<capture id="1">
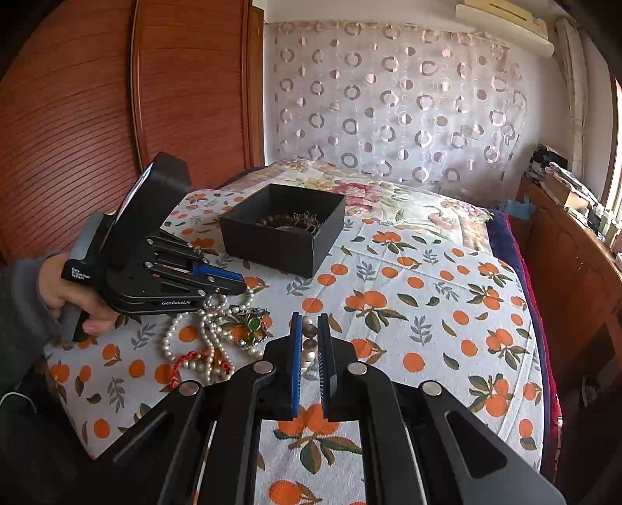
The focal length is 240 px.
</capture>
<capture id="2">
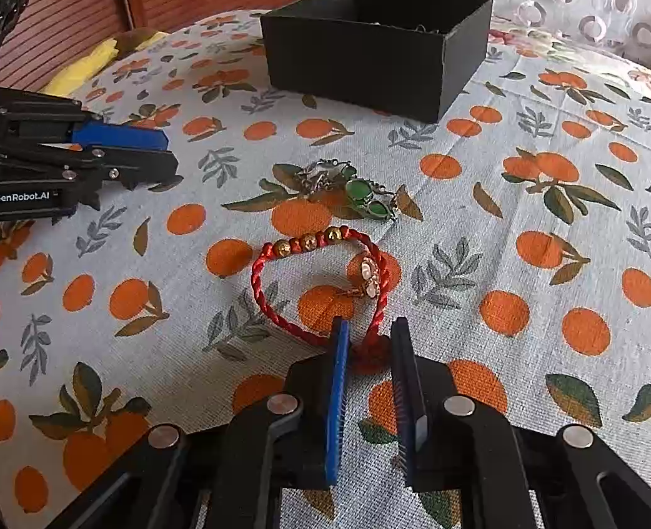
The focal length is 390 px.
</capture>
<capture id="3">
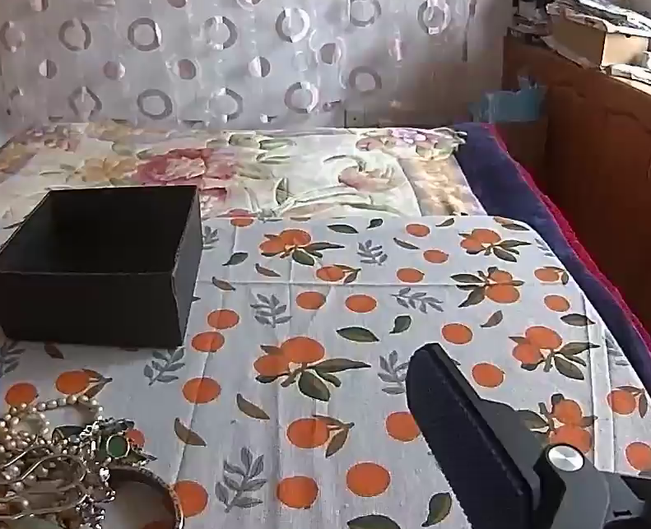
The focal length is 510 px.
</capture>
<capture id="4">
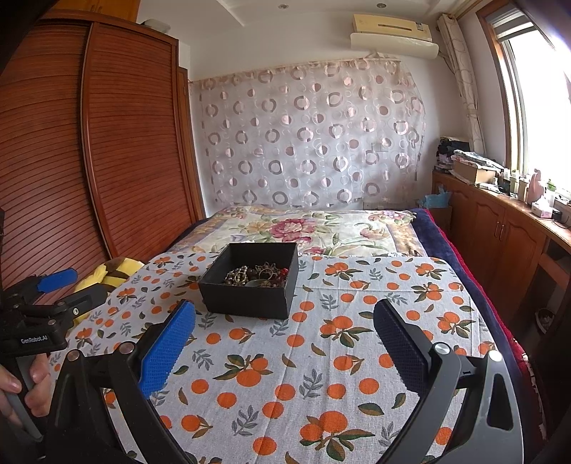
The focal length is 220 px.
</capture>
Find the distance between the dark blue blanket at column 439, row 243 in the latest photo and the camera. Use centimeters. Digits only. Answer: 92.6
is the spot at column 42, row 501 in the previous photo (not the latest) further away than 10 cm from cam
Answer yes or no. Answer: Yes.
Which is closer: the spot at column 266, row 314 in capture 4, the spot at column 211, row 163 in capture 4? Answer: spot at column 266, row 314 in capture 4
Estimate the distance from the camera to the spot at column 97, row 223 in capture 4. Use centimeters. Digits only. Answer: 71.4
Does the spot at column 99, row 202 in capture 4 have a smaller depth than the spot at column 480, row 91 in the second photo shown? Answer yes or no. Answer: No.
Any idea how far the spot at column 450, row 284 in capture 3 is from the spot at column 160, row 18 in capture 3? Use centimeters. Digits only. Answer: 201.1
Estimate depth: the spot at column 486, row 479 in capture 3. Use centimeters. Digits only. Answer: 7.9
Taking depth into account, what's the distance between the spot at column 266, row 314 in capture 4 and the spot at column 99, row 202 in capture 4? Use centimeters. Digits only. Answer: 92.2
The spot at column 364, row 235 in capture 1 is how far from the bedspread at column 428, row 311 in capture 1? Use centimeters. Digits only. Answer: 15.9
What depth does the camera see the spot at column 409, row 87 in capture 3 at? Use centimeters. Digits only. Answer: 215.1
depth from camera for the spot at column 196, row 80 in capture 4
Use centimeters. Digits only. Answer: 183.3
